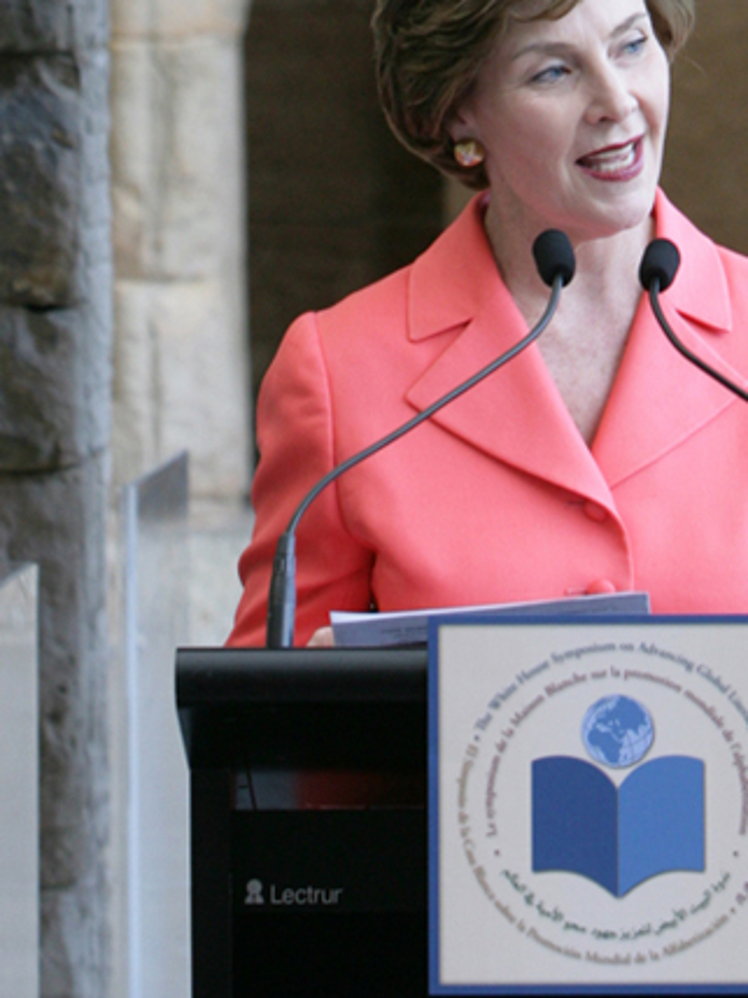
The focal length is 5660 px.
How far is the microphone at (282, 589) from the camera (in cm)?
497.7
